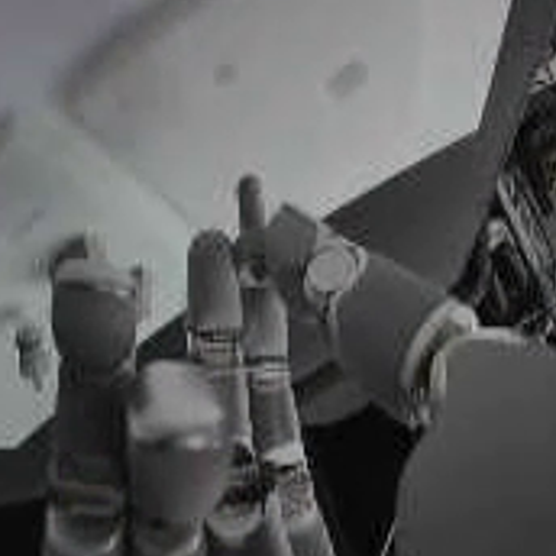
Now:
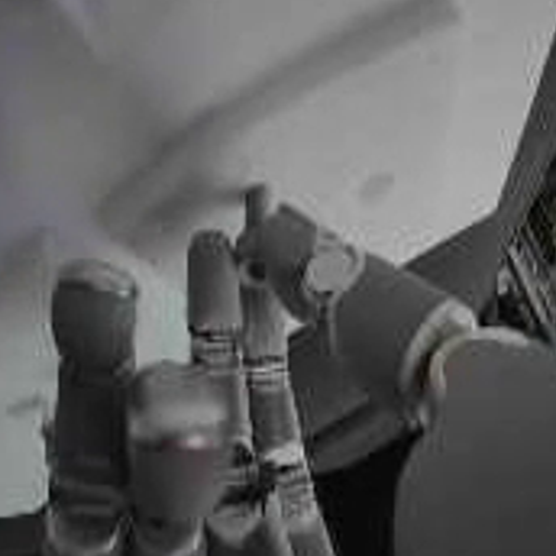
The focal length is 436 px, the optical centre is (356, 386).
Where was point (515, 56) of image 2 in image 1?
out of view
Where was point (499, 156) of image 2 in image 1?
[478, 64]
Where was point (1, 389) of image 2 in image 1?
out of view
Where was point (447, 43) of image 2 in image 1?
out of view
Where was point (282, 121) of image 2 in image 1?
out of view
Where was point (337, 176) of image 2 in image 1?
[308, 66]
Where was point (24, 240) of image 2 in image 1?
out of view
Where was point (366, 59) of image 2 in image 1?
out of view
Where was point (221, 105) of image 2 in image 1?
out of view
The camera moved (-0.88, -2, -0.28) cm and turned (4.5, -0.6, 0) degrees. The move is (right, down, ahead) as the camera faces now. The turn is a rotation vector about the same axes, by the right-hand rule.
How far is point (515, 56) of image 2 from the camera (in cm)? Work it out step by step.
Match in image 1: out of view, so can't triangulate
Depth by eye ≈ 13.5 cm
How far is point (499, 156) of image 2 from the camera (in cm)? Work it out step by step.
Match in image 1: (478, 64)
Lens distortion: too large to triangulate
Depth by eye ≈ 20.0 cm
